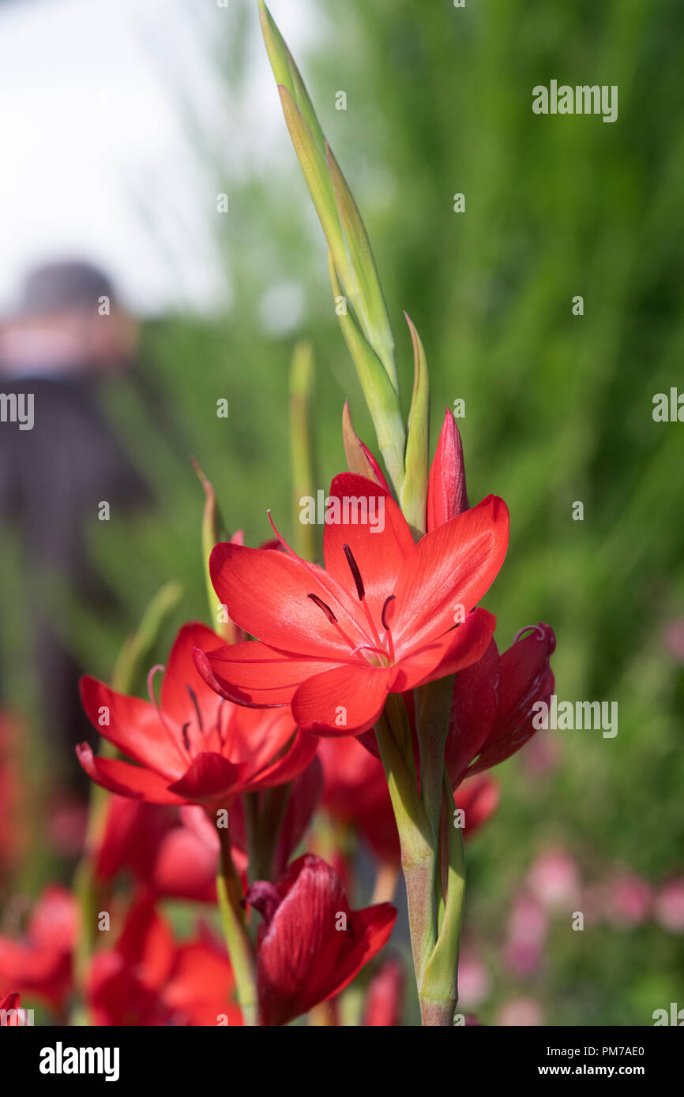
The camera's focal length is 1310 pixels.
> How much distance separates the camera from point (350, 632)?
The distance between the lens and point (350, 632) is 23.2 centimeters.
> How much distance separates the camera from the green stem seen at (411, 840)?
The distance between the lens and the green stem seen at (411, 840) is 21.0 centimeters.
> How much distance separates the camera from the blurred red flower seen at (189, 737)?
The distance between the lens and the blurred red flower seen at (189, 737) is 26.1 centimeters.
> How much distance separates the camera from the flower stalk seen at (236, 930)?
The distance between the lens and the flower stalk seen at (236, 930) is 23.5 centimeters.
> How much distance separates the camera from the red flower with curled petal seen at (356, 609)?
The distance between the lens and the red flower with curled petal seen at (356, 609) is 23.5 centimeters.
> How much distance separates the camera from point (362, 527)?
The distance between the lens and point (362, 527) is 22.8 centimeters.
